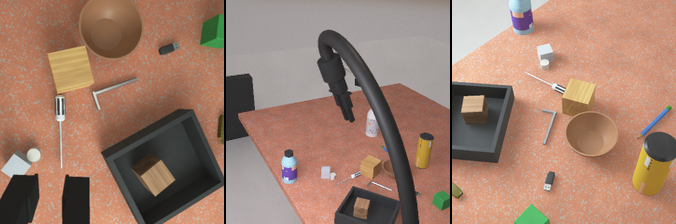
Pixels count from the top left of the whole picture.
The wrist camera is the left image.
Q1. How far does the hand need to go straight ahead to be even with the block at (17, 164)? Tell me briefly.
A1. Close to 17.2 centimeters.

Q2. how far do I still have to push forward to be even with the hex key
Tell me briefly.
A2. 25.3 centimeters more.

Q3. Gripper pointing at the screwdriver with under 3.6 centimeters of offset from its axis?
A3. No.

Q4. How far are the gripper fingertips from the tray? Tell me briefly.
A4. About 32.9 centimeters.

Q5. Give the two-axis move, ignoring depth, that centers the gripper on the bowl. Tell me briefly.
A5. Move 5.7 centimeters right and 8.6 centimeters up to align with the bowl.

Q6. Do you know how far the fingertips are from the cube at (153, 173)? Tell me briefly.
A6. Estimated at 25.5 centimeters.

